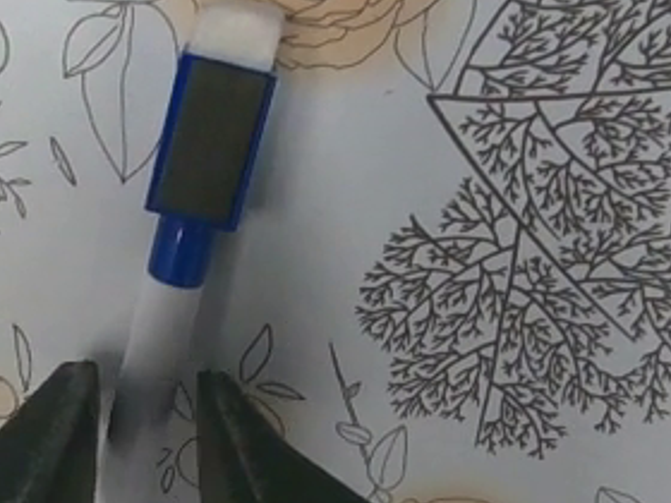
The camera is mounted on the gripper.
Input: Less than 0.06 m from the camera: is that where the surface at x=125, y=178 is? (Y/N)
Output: N
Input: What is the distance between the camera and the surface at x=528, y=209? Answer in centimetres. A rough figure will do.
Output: 14
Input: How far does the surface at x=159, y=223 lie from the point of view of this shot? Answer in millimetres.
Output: 135
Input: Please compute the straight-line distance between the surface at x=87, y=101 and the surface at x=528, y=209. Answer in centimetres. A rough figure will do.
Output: 7
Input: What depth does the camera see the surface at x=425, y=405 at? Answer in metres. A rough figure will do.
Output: 0.15
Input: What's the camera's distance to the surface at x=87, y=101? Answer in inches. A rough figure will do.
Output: 5
